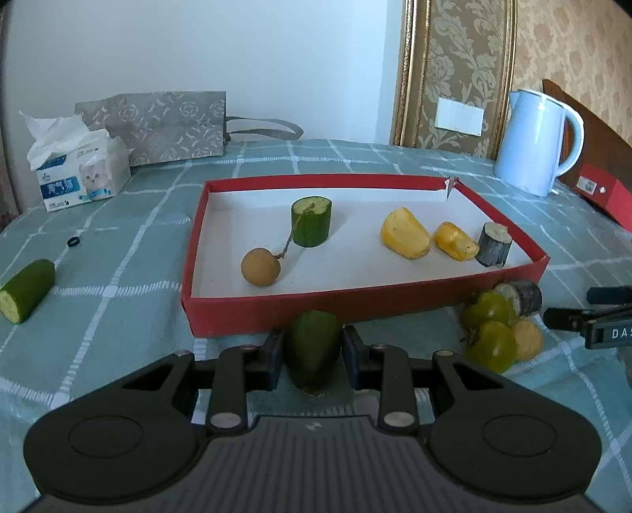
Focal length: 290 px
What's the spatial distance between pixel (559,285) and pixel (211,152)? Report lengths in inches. 21.2 inches
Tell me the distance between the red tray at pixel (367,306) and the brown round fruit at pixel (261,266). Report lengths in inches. 3.0 inches
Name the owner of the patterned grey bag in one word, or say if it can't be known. Unknown
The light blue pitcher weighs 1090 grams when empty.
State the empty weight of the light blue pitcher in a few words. 1090 grams
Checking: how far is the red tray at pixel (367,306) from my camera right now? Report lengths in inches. 7.3 inches
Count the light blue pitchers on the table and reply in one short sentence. There is one light blue pitcher.
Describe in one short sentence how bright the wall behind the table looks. The wall is evenly lit and looks pale and fairly bright.
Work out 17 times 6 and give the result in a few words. It is 102
